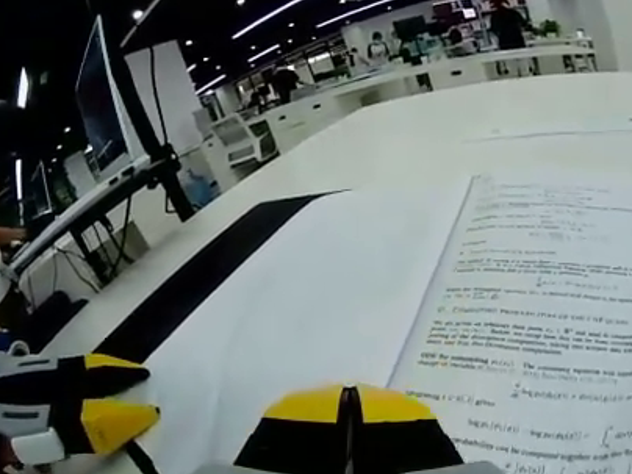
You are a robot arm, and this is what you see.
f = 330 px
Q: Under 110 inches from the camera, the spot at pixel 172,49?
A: No
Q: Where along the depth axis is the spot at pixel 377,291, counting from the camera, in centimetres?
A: 18 centimetres
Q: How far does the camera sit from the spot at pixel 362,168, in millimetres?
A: 419 millimetres
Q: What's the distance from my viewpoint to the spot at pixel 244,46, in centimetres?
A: 520 centimetres
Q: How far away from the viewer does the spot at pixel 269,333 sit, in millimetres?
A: 184 millimetres
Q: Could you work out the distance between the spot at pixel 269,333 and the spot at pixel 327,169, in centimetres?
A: 33 centimetres
